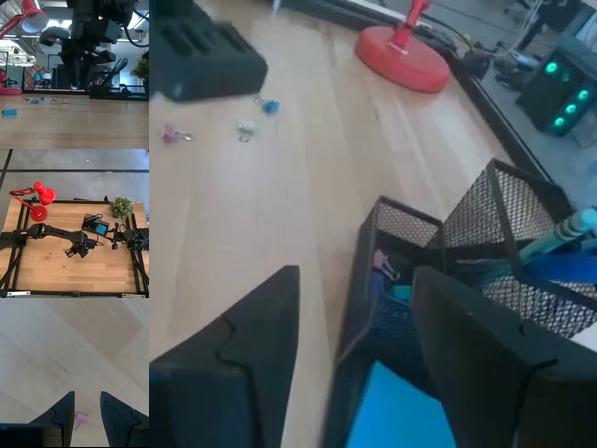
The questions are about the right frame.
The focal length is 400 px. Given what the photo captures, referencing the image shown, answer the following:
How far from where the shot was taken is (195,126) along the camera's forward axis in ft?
1.075

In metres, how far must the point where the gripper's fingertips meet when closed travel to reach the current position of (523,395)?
0.054

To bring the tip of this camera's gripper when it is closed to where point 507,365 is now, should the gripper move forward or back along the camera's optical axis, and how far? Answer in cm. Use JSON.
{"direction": "back", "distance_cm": 4.1}

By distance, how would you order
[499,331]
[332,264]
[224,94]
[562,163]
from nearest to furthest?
[499,331]
[224,94]
[332,264]
[562,163]

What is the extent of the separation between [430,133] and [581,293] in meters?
0.325

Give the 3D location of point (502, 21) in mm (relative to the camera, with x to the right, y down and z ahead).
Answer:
(1428, -2255, 4727)

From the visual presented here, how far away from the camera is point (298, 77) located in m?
0.469

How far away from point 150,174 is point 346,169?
17.3 cm

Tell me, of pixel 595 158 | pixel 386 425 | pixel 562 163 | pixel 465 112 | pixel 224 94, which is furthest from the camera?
pixel 595 158

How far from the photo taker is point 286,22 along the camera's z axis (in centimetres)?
57.2

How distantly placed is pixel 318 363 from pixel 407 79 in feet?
1.469

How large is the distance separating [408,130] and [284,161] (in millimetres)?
195

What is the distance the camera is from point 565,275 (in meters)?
0.185

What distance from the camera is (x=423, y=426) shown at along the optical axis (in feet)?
0.759

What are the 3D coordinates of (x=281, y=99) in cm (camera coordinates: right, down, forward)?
(-9.6, -13.1, 41.6)

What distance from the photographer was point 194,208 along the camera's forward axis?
26.7 cm

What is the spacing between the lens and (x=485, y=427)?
0.075 m

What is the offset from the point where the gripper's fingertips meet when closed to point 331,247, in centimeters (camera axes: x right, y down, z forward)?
(-2.6, -0.1, 19.4)

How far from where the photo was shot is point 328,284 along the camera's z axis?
27.8 centimetres

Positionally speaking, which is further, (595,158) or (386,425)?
(595,158)

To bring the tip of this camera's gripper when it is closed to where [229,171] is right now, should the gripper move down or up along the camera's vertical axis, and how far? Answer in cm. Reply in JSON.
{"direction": "up", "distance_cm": 6.0}

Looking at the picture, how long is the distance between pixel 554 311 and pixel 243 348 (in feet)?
0.621

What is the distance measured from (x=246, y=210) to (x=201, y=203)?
33 millimetres

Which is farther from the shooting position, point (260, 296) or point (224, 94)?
point (224, 94)

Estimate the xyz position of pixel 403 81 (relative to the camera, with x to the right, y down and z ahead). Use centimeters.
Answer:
(4.1, -19.8, 57.4)

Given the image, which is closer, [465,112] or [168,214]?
[168,214]

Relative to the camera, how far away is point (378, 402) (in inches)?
8.95
